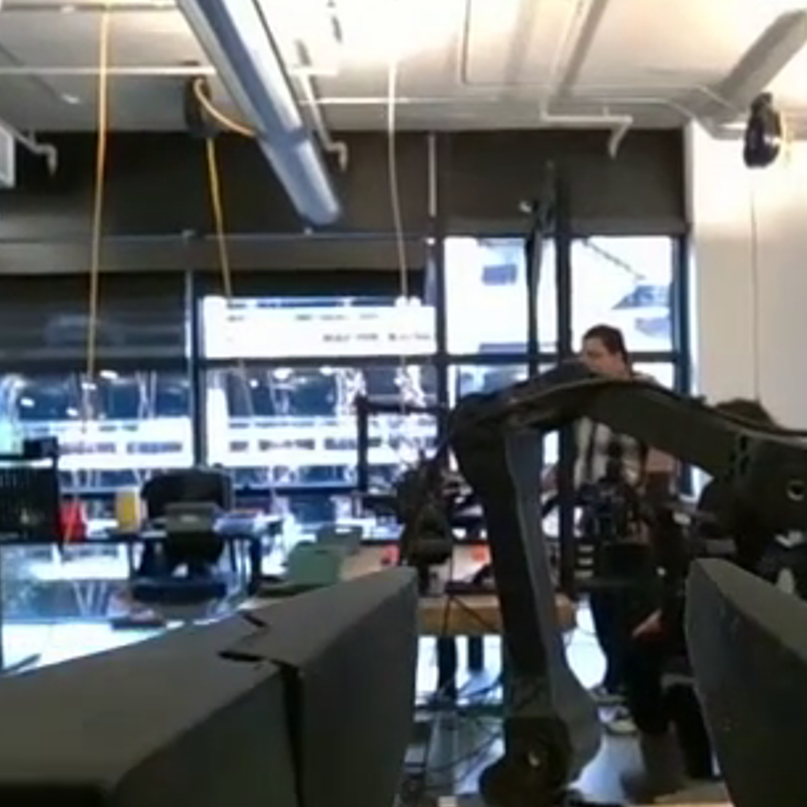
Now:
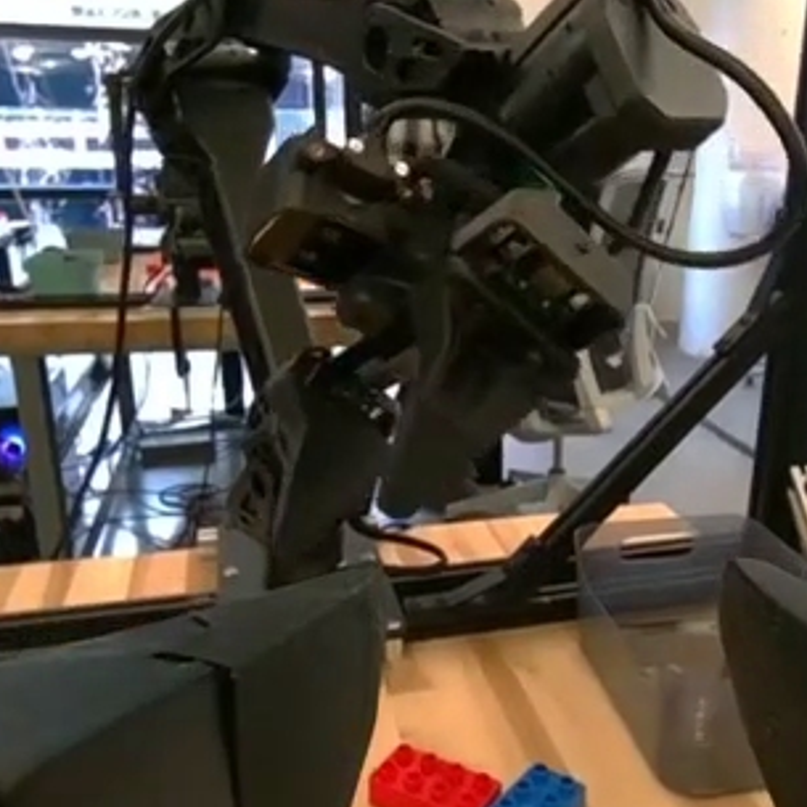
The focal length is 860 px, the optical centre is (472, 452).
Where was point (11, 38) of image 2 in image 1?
[279, 365]
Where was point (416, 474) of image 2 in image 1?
moved
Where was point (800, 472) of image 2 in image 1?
out of view
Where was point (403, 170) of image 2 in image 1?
moved
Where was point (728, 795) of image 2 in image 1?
out of view
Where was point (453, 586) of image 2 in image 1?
out of view
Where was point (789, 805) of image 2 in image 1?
on the gripper
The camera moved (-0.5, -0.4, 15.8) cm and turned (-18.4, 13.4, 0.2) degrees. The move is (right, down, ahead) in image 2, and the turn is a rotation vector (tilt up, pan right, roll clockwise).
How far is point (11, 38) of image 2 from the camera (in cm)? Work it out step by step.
In image 1: (279, 365)
Lens distortion: small
Corrected for the turn = (279, 365) rotated by (18.4, -13.4, -0.2) degrees = (18, 43)
Shift in x = 18 - 11 = 7 px, too small to triangulate
Depth ≈ 370.4 cm
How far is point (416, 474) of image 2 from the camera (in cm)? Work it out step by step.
In image 1: it moved, so can't triangulate
Depth ≈ 28.1 cm
